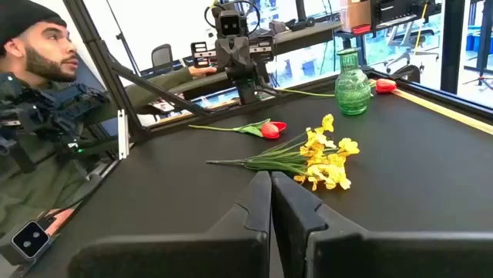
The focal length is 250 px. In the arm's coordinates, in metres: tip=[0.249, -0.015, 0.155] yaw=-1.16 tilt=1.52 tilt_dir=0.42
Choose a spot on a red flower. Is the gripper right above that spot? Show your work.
Red flower: pixel (273, 127)
Spot straight below the gripper: below the picture
Gap right in the picture: about 0.004 m
Gap up in the picture: about 0.415 m
Picture right, in the arm's axes = (cos(yaw), sin(yaw)) = (cos(-1.16), sin(-1.16)) = (0.399, -0.917)
Picture up, in the arm's axes = (-sin(yaw), cos(yaw)) = (0.917, 0.399)
Move = gap right * picture right + gap up * picture up = 0.004 * (0.399, -0.917) + 0.415 * (0.917, 0.399) = (0.382, 0.162) m
Target = tip + move = (0.249, -0.015) + (0.382, 0.162) = (0.631, 0.147) m
Length of the move = sqrt(0.382^2 + 0.162^2) = 0.415 m
Lined up (within 0.02 m)? 0.415 >= 0.02, so no
